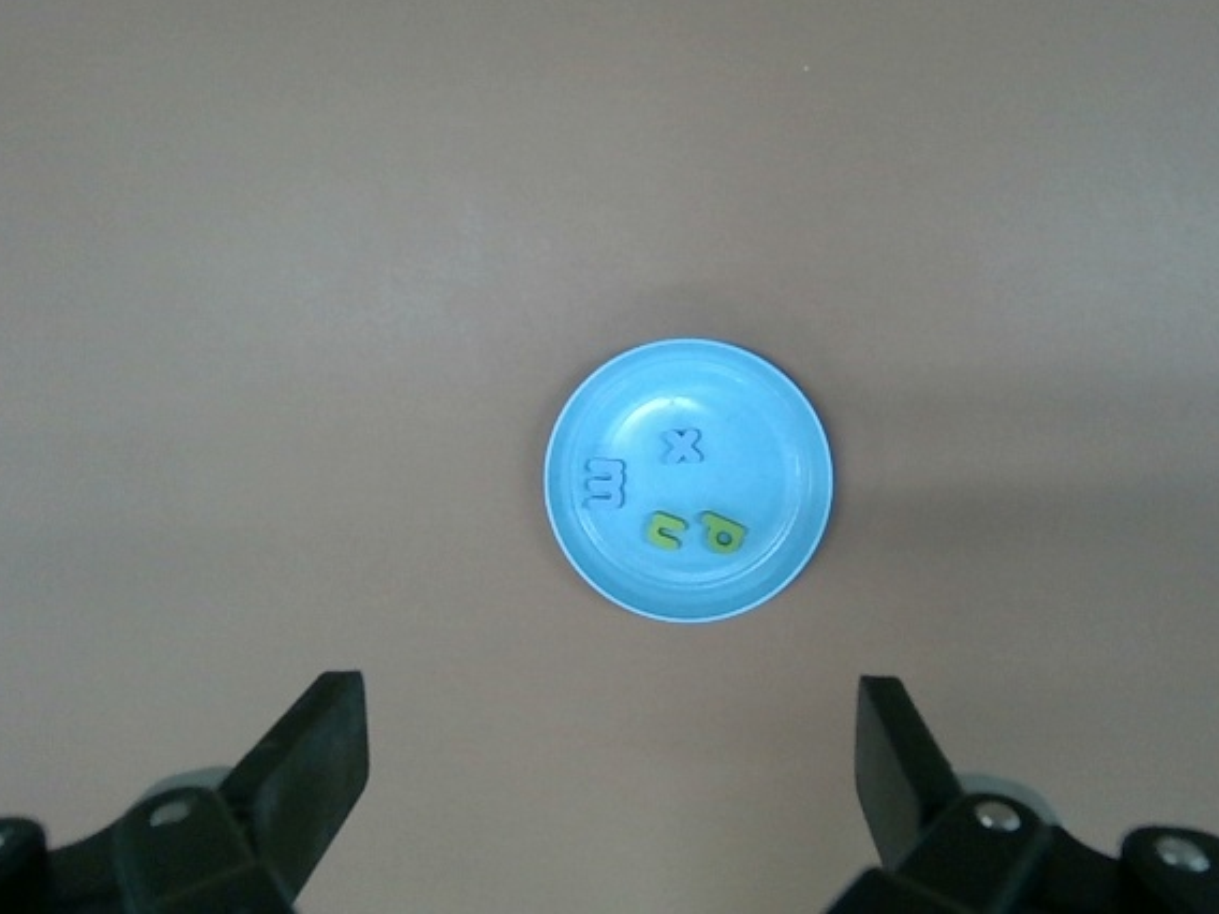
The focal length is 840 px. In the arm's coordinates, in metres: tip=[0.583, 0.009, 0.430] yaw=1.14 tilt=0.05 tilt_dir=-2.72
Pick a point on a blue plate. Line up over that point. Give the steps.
Blue plate: at (687, 479)
Spot straight below the gripper: (673, 461)
Gap right in the image ≈ 0.010 m
Gap up in the image ≈ -0.012 m
Image right, in the arm's axes = (cos(yaw), sin(yaw)) = (cos(1.14), sin(1.14)) = (0.418, 0.909)
Image up, in the arm's axes = (-sin(yaw), cos(yaw)) = (-0.909, 0.418)
Move = gap right · image right + gap up · image up = 0.010 · (0.418, 0.909) + (-0.012) · (-0.909, 0.418) = (0.015, 0.004) m
Target = tip + move = (0.583, 0.009) + (0.015, 0.004) = (0.598, 0.013) m
Distance to move = √(0.015² + 0.004²) = 0.016 m
Lined up before the move (within 0.02 m)? 0.016 < 0.02, so yes
